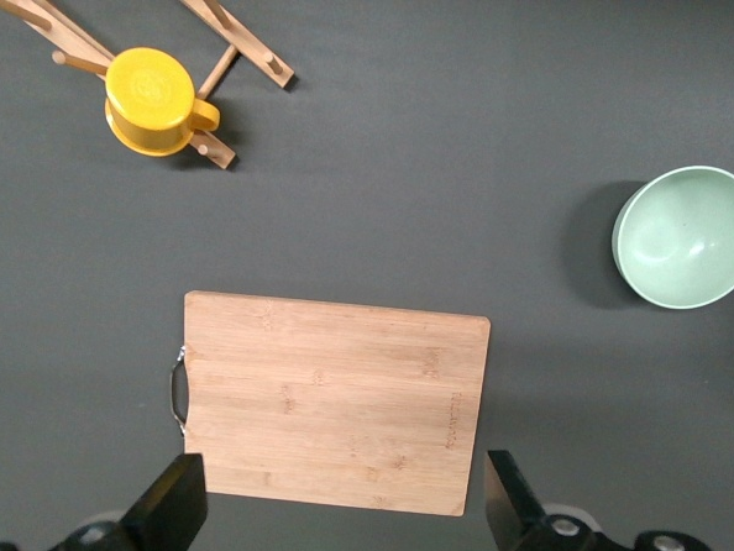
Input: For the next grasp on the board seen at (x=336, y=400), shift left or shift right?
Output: left
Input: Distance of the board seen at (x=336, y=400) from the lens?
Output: 53.4cm
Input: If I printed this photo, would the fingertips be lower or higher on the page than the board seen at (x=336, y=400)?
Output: lower
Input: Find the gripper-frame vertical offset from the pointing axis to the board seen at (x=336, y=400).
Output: 8.0cm down
